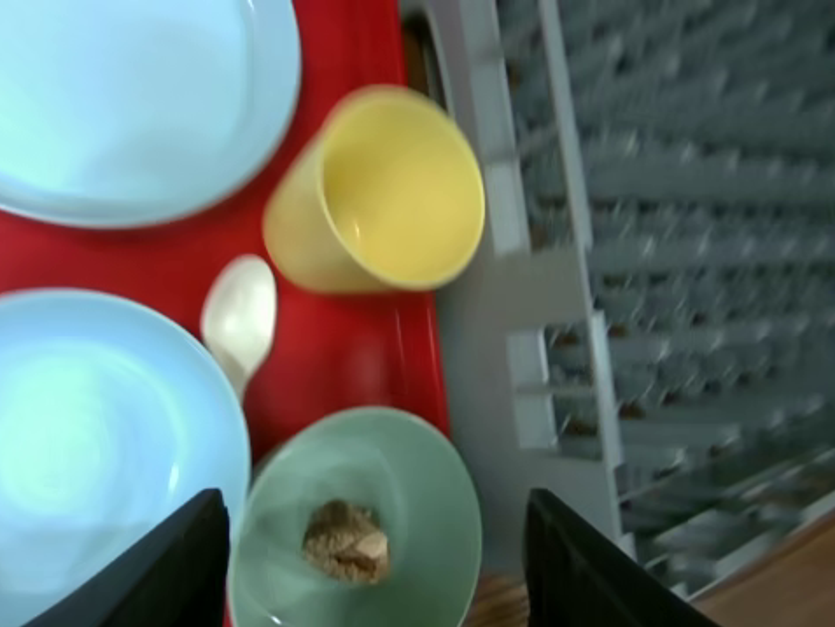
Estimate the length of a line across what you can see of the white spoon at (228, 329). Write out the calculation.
Actual size ≈ 3.1 cm
Endpoints: (202, 329), (273, 329)
Size in pixels = 273 − 202 = 71 px
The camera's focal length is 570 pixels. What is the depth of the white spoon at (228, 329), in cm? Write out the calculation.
Depth = focal length × actual size ÷ size in pixels = 570 × 3.1 ÷ 71 = 24.9 cm
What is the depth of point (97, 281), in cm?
23.2
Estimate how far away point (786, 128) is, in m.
0.495
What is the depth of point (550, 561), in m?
0.080
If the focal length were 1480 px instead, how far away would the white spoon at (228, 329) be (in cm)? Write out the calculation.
Depth = focal length × actual size ÷ size in pixels = 1480 × 3.1 ÷ 71 = 64.6 cm
